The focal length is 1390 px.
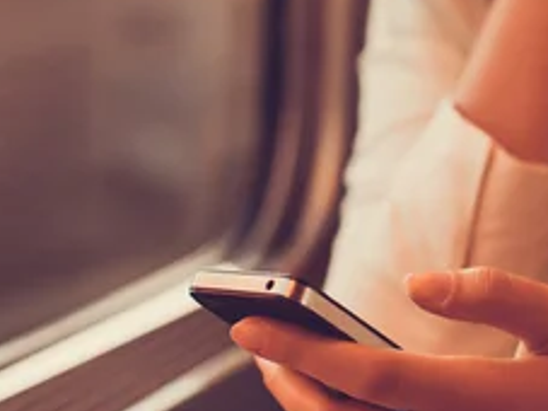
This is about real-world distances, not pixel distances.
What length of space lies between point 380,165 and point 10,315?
43 centimetres

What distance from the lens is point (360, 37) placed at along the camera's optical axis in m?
1.86

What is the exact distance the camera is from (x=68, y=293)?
1.46m

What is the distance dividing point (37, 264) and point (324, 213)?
48 centimetres

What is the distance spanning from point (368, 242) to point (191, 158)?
79 centimetres

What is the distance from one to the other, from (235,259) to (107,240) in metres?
0.24

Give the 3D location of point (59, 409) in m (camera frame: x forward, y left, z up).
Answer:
(1.25, 0.19, -0.18)

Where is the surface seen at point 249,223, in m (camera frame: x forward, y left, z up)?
(1.82, 0.03, -0.02)

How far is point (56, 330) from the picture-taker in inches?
54.0

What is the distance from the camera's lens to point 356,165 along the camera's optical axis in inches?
46.1

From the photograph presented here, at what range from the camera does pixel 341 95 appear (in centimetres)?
186

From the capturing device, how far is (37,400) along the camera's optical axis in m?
1.23

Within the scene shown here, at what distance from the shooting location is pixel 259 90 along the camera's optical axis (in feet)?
6.11

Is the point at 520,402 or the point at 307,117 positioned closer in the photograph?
the point at 520,402

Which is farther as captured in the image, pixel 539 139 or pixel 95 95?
pixel 95 95

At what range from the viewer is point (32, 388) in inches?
48.5

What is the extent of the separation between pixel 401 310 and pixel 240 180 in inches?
33.3

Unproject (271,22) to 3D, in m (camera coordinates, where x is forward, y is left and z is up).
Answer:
(1.85, 0.00, 0.24)

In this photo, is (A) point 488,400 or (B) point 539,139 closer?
(A) point 488,400

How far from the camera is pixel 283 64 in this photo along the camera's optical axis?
6.13 ft

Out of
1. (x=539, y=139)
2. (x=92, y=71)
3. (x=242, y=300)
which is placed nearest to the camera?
(x=242, y=300)

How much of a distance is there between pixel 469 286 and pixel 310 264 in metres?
1.19

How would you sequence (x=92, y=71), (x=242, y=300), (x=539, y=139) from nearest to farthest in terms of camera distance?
1. (x=242, y=300)
2. (x=539, y=139)
3. (x=92, y=71)
